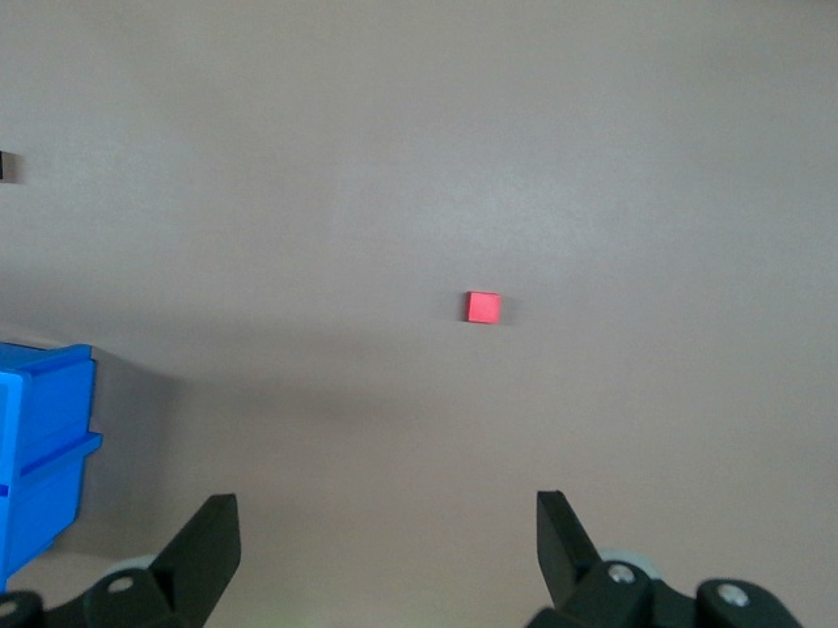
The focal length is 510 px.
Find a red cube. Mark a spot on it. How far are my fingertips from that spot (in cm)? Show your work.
Where the fingertips would meet: at (388, 500), depth ≈ 16.4 cm
Red cube: at (485, 304), depth ≈ 61.6 cm
Ahead = object depth − fingertip depth = 61.6 − 16.4 = 45.2 cm
Right of the fingertips ≈ 8.7 cm
Down from the fingertips ≈ -7.4 cm
Straight-line distance = √(ahead² + right² + down²) = √(45.2² + 8.7² + (-7.4)²) = 46.6 cm
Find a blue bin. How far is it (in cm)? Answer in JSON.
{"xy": [47, 441], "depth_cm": 57.8}
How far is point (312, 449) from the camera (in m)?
0.668
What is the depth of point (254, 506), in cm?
67.9
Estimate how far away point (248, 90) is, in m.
0.616
